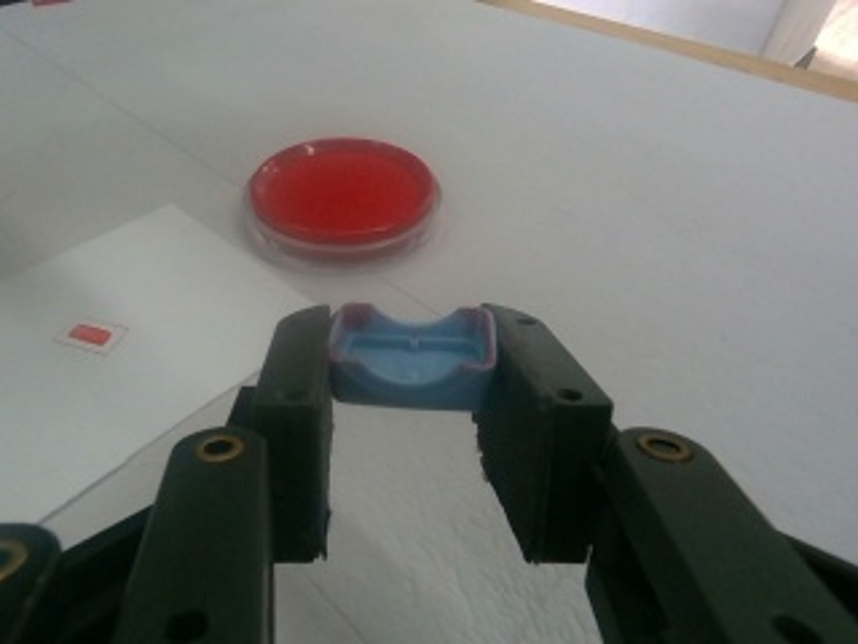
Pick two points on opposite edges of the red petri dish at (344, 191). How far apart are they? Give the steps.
True span ≈ 7.3 cm
Edge pixels: (250, 198), (435, 198)
Span in the image = 435 - 250 = 185 px
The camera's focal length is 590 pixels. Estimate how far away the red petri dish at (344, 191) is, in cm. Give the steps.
Distance = focal length · true span / span in the image = 590 · 7.3 / 185 = 23.3 cm
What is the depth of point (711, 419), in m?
0.171
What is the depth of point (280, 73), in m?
0.355
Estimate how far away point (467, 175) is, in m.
0.270
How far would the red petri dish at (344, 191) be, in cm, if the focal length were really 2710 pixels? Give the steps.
Distance = focal length · true span / span in the image = 2710 · 7.3 / 185 = 106.9 cm
